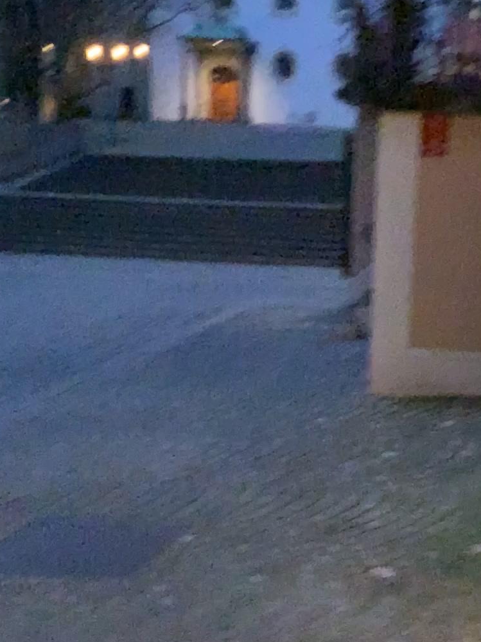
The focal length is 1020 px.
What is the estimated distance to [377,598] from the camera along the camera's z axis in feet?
12.5

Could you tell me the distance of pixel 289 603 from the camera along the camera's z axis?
12.5 feet

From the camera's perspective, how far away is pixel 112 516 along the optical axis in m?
4.95

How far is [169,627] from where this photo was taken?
365 centimetres
